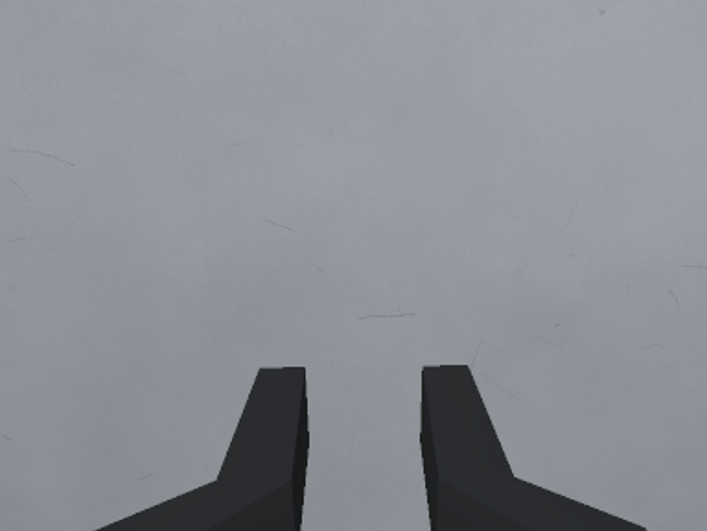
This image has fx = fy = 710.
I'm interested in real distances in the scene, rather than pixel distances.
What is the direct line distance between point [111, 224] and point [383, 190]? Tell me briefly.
Somewhere around 0.064 meters.
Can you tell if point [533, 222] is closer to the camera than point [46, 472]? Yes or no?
yes
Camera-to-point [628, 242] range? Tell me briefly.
Estimated at 0.159 meters.
